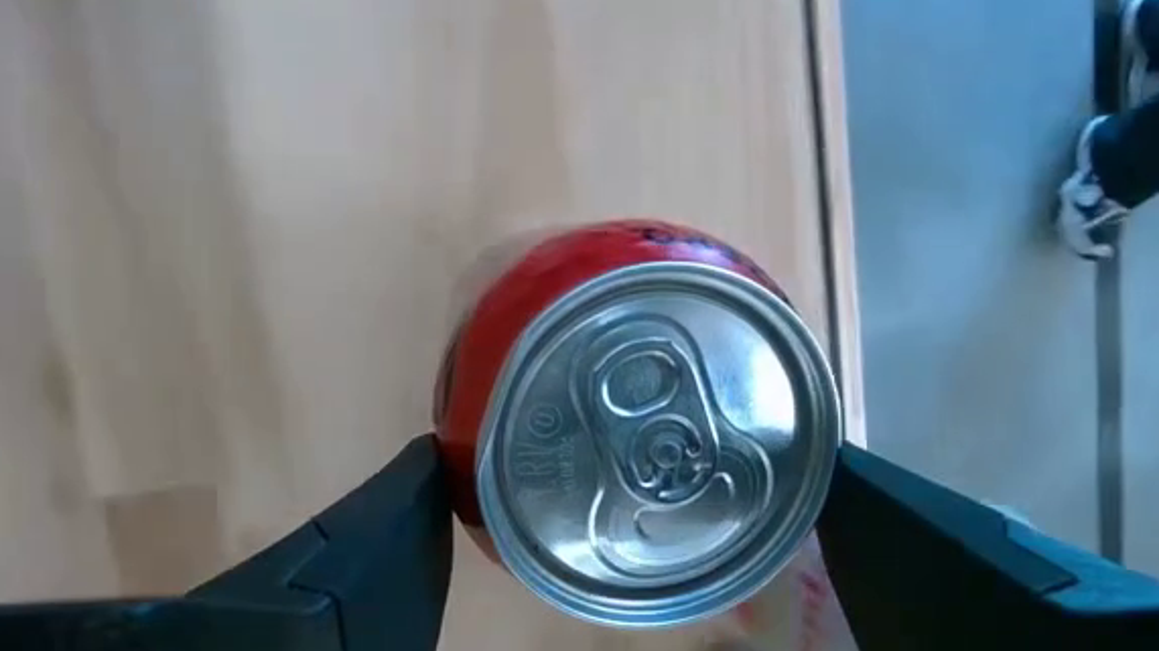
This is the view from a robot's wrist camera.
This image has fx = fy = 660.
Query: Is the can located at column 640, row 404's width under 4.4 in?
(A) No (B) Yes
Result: (B) Yes
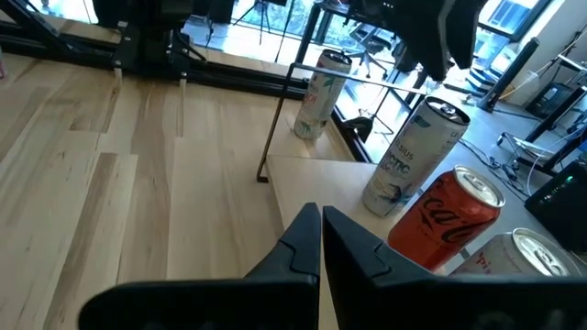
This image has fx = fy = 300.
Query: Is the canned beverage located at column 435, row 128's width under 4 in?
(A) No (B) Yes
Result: (B) Yes
